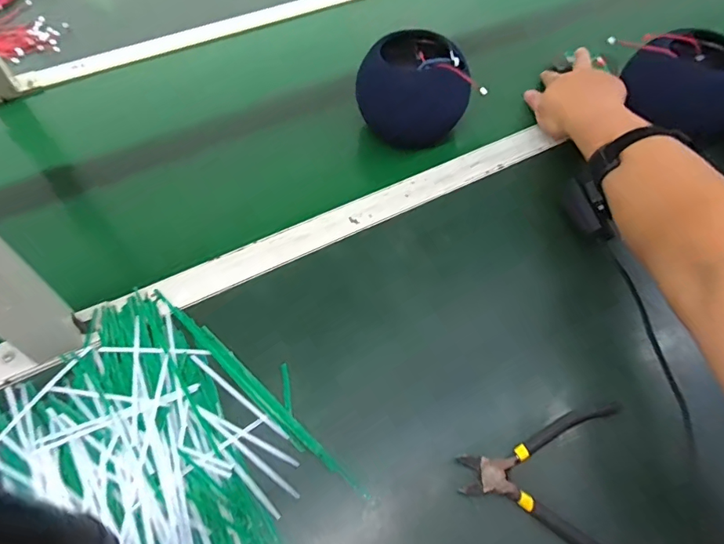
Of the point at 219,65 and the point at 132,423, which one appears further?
the point at 219,65

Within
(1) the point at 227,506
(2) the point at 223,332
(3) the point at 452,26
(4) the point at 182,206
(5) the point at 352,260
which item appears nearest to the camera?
(1) the point at 227,506

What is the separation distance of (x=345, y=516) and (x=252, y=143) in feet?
2.892

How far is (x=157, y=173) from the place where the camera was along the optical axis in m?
0.945

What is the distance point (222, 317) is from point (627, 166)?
0.394 metres

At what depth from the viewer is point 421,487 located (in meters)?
0.351

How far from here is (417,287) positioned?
476 millimetres

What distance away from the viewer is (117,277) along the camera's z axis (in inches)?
35.70

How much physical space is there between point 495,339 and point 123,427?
1.108ft

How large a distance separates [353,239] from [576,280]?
0.753ft

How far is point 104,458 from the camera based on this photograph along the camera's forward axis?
351 mm

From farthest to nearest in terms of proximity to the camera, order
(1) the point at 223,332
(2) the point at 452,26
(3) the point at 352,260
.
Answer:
(2) the point at 452,26, (3) the point at 352,260, (1) the point at 223,332

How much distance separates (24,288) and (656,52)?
0.671m

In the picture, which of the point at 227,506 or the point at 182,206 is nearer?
the point at 227,506

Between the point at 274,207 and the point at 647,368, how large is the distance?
90.6 cm

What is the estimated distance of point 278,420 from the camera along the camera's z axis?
1.237ft

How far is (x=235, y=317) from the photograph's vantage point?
434 mm

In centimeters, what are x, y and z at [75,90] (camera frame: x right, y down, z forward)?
(-47.6, -30.1, 76.5)

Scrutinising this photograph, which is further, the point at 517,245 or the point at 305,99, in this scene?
the point at 305,99

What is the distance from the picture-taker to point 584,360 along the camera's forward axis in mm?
426

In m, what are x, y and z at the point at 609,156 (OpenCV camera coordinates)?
(0.237, -0.111, 0.450)

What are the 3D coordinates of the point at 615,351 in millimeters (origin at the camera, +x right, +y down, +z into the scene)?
(231, 73, 422)

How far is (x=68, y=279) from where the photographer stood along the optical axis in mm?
830
